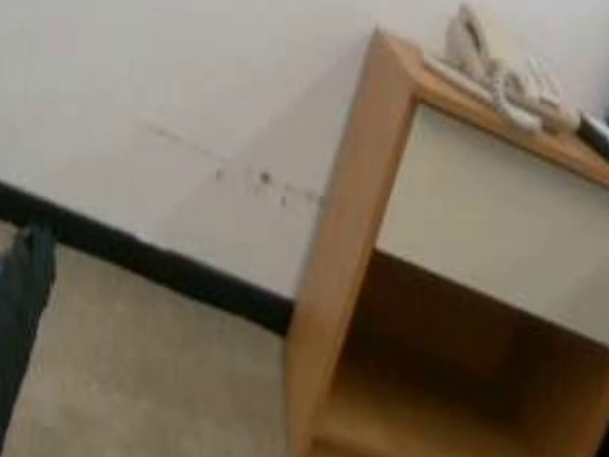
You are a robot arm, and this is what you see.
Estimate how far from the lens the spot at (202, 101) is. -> 1138mm
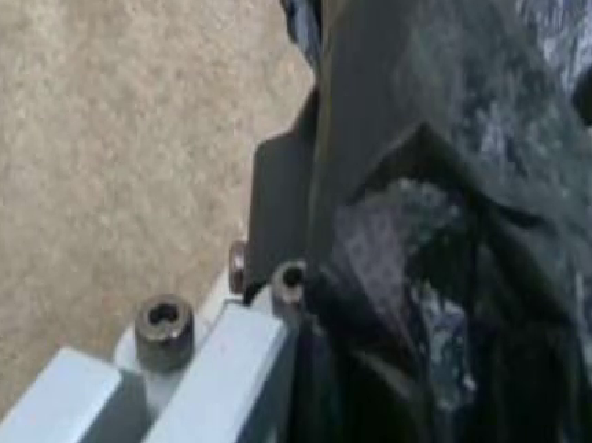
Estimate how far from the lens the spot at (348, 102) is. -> 97mm
